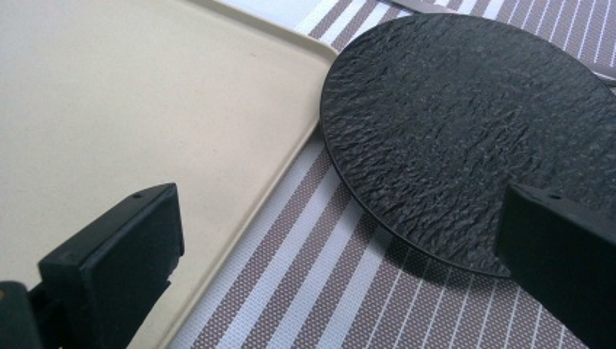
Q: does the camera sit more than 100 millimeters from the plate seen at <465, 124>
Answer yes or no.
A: yes
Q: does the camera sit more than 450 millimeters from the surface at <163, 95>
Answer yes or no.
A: no
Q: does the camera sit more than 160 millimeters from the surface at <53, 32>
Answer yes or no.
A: yes
